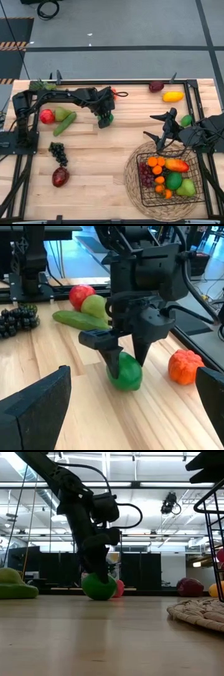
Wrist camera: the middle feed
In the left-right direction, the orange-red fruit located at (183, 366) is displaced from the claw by 12.8 cm right.
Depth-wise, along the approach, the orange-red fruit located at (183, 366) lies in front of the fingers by 28.6 cm.
